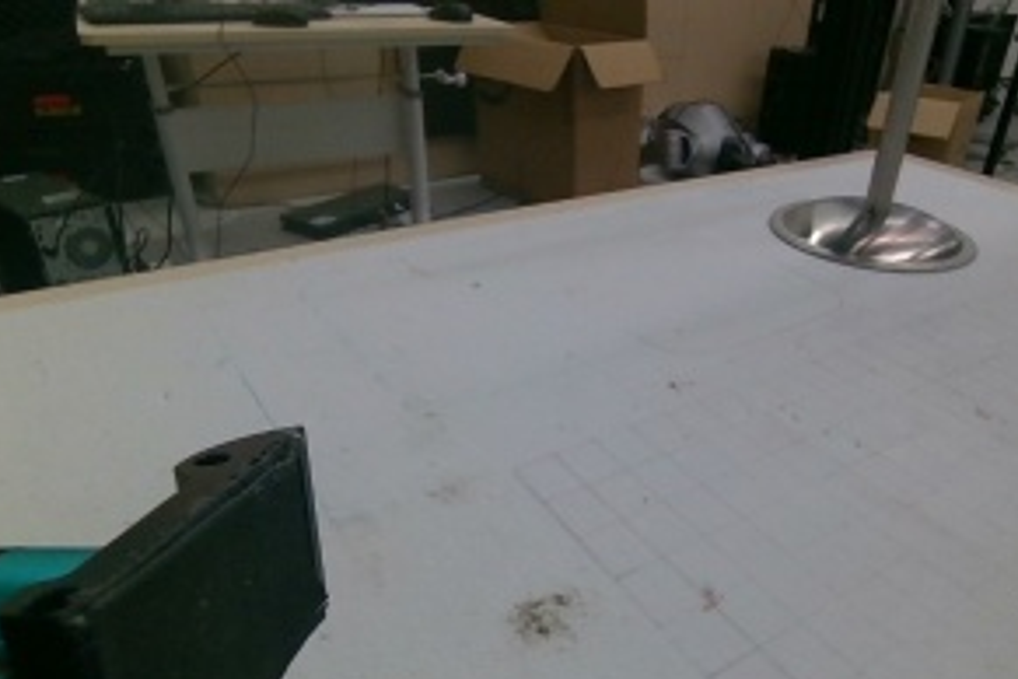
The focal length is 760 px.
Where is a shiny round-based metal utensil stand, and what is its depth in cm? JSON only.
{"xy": [914, 243], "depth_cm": 53.0}
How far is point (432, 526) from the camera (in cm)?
27.2
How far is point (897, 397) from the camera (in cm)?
36.5
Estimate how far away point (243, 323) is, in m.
0.397
